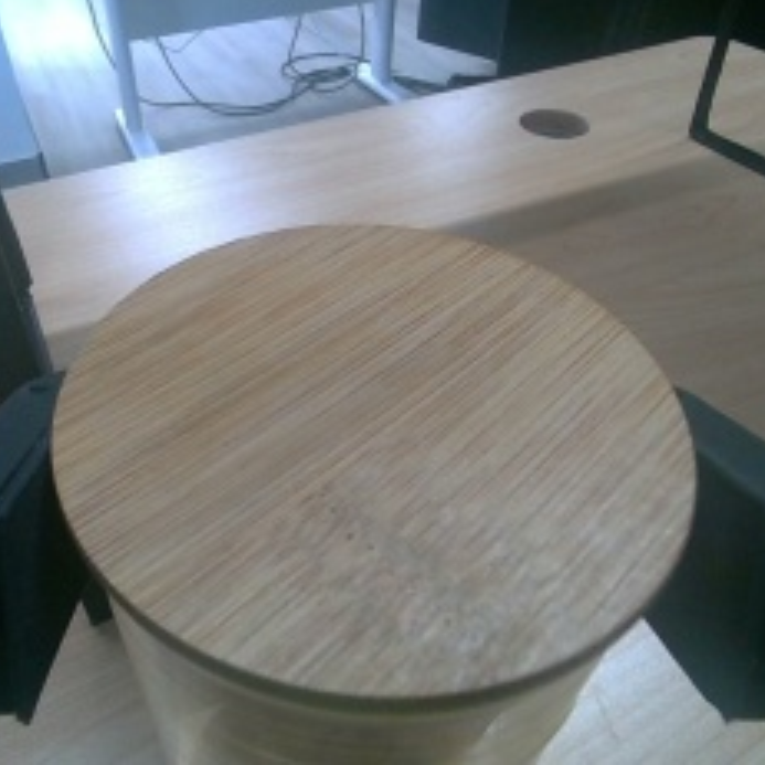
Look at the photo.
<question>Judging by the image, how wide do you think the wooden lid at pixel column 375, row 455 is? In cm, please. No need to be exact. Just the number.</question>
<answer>5</answer>
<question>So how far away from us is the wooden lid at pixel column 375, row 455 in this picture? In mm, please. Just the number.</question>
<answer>61</answer>
